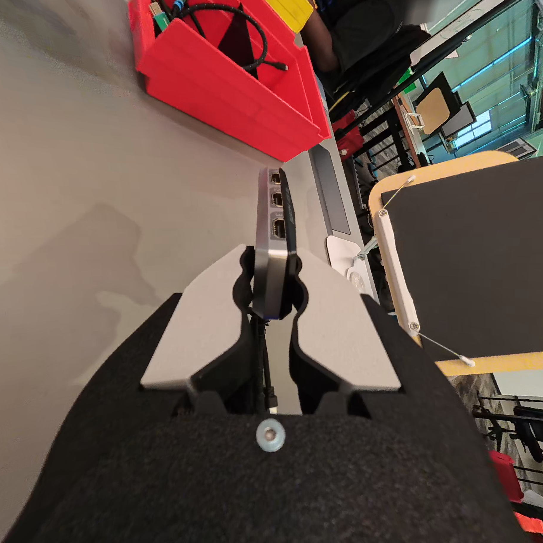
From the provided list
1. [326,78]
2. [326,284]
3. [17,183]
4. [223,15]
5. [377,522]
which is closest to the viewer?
[377,522]

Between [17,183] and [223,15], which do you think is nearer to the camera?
[17,183]

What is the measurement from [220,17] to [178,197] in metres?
0.338

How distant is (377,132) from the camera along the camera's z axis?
3789 mm

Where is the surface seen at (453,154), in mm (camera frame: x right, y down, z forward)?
(3687, -2354, 4790)

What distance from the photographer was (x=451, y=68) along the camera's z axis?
15.519 ft

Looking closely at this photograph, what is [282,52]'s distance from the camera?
468mm

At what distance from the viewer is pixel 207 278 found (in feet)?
0.327

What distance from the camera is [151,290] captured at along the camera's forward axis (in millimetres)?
242

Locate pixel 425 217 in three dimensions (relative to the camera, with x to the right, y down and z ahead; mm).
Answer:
(256, -89, 394)

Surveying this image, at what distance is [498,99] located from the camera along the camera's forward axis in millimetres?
4936

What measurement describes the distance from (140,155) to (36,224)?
0.129m

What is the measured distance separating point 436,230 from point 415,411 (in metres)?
0.416

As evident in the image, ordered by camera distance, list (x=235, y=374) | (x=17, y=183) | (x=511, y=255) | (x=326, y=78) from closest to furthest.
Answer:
(x=235, y=374)
(x=17, y=183)
(x=511, y=255)
(x=326, y=78)

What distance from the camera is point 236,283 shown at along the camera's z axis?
97mm

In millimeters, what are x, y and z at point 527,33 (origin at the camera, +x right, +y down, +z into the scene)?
(4653, -4337, 4292)

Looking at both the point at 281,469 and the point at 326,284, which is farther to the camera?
the point at 326,284

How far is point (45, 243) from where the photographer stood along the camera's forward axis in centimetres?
19.5

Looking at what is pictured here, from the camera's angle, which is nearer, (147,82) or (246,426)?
(246,426)

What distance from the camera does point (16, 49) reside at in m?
0.218

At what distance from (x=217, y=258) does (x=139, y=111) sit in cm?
20.1

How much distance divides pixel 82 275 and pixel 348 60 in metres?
1.237

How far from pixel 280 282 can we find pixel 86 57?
35.4cm
